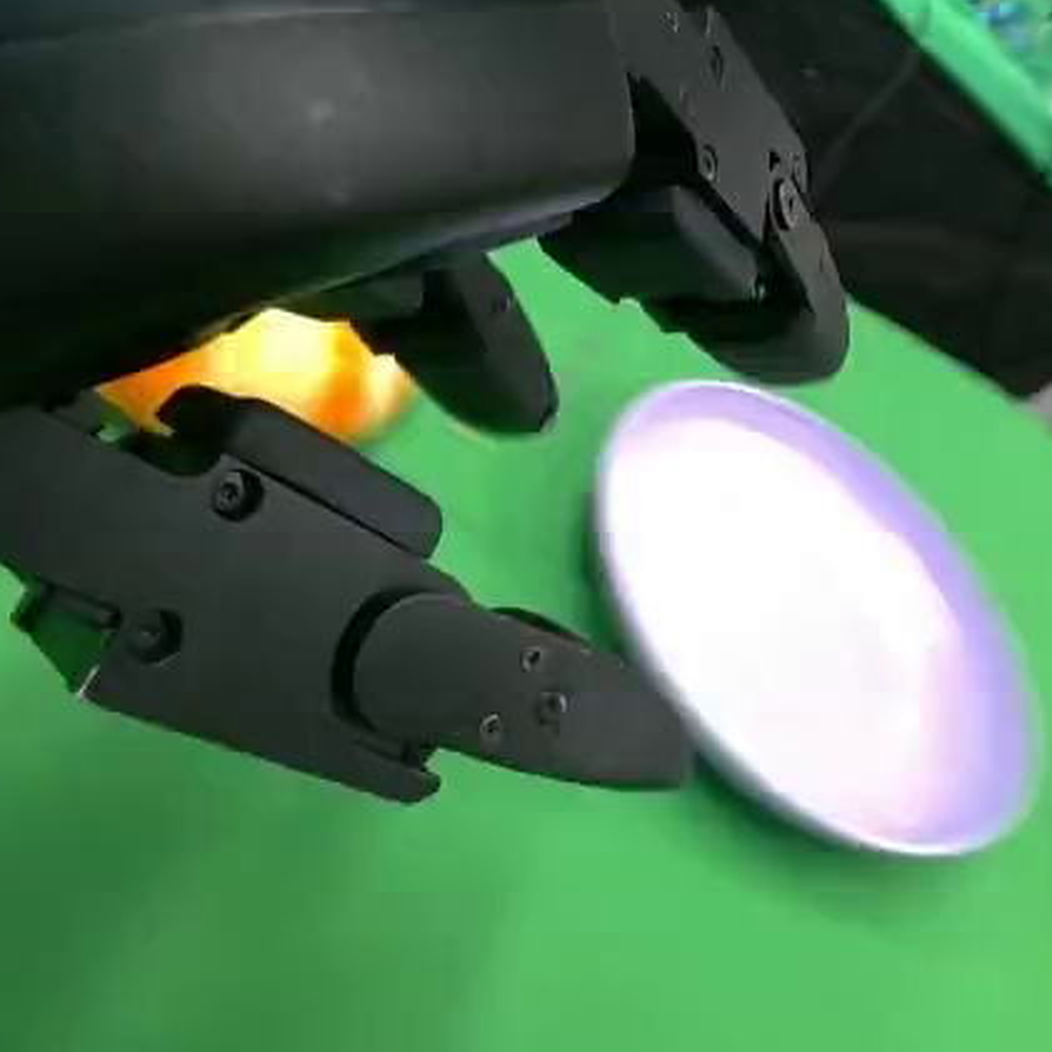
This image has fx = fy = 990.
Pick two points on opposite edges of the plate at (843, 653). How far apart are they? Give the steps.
Physical size ≈ 18.8 cm
Opposite edges: (647, 394), (972, 850)
Size in the image = √((972 − 647)² + (850 − 394)²) = 560 px
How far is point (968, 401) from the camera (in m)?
0.60
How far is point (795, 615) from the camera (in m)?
0.37
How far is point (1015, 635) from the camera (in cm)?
45.6
